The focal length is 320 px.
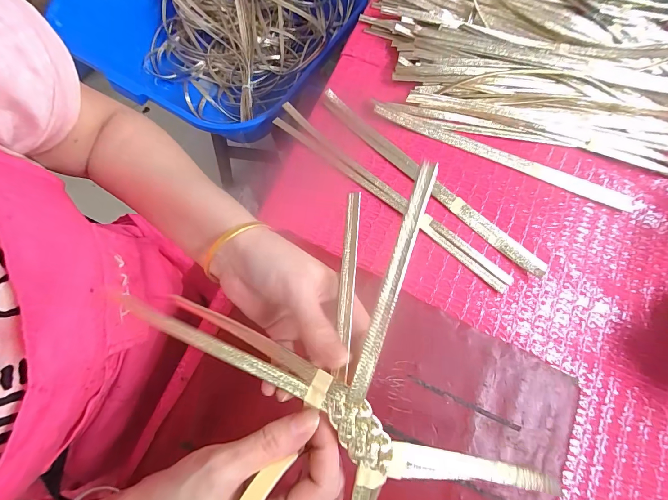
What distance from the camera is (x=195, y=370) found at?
28.9 cm

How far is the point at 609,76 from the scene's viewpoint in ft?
1.193

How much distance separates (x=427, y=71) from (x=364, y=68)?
8.1 cm

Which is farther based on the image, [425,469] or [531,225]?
[531,225]

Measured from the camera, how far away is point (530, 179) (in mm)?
360

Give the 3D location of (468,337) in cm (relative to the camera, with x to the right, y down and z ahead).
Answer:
(12.2, 7.9, 28.6)

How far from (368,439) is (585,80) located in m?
0.450

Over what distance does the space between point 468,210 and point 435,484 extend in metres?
0.256

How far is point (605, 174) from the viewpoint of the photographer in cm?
35.9

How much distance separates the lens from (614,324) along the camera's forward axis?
1.026 ft

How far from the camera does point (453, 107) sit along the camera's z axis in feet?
1.242

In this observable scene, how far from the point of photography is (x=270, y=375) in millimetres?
179

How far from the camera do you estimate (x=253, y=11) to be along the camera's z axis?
79.0 centimetres

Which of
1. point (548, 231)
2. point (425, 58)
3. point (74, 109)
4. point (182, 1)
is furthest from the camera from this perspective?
point (182, 1)

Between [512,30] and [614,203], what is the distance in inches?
9.56

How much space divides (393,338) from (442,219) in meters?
0.141

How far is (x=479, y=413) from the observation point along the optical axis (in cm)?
26.5

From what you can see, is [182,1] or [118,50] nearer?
[182,1]

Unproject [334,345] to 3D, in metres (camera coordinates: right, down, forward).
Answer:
(0.000, 0.050, 0.164)

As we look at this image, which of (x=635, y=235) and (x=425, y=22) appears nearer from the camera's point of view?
(x=635, y=235)

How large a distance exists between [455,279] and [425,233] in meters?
0.057

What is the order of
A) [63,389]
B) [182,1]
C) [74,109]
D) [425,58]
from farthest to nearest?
[182,1] > [425,58] > [74,109] > [63,389]

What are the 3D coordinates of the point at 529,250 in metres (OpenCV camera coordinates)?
(0.205, 0.001, 0.332)
